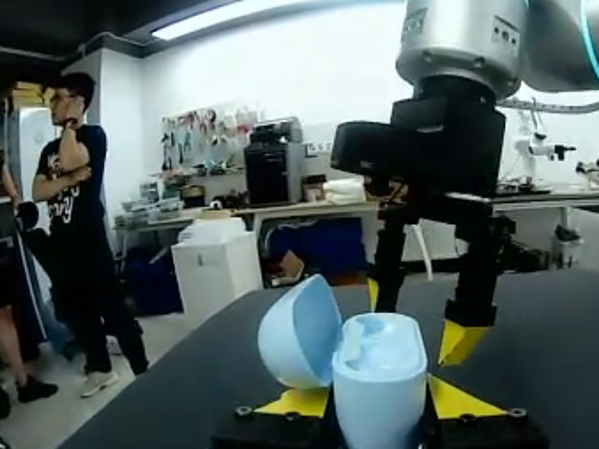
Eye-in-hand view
Prompt: How far away does the spot at pixel (523, 197) sit from the point where this was shot?
A. 0.91 metres B. 1.87 metres
Response: B

Prompt: What's the range from the camera to the spot at pixel (274, 110)?
A. 0.33 metres B. 1.50 metres C. 3.20 metres D. 0.71 metres
Response: C

Prompt: Is the distance from the camera to the spot at pixel (234, 296) greater than the distance to the spot at pixel (327, 345)?
A. No B. Yes
Response: B

Prompt: I'd like the distance from the camera to the spot at pixel (469, 368).
A. 0.33 metres B. 0.72 metres
Response: A

